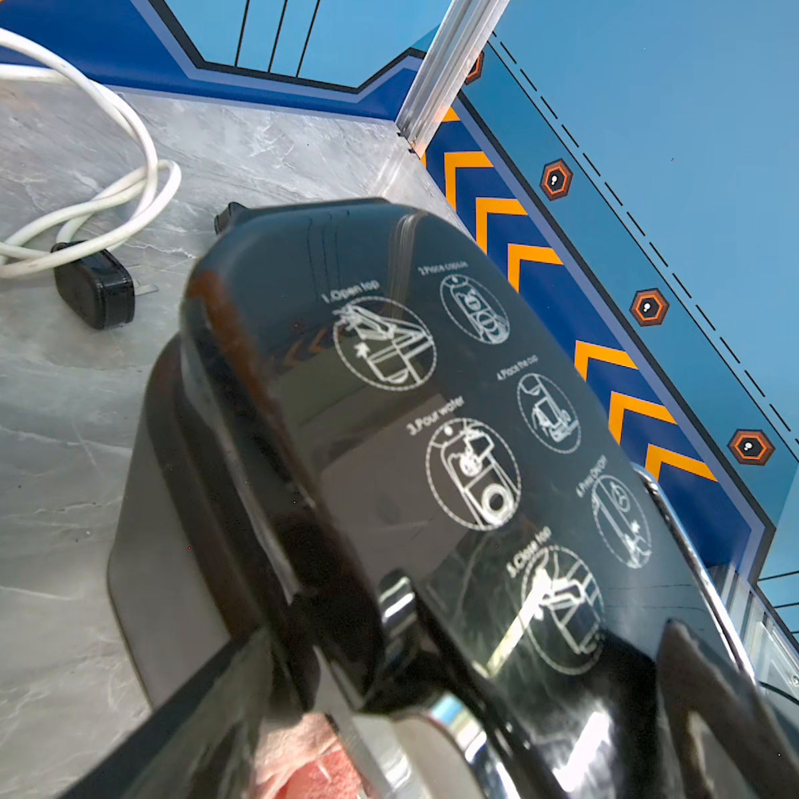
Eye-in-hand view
Input: camera view, up or down, to get the fingers pointed at the black coffee machine at [313, 434]
Answer in a sentence.
Output: Go up.
Input: Relative to the gripper, how far over to the left or right is the black coffee machine at [313, 434]? Tell me briefly.
Output: Maybe 30 millimetres to the left.
Input: Along the gripper's pointing direction, how far is the fingertip plane from the black coffee machine at [313, 434]? Tell me briefly.
Output: Something like 12 millimetres.
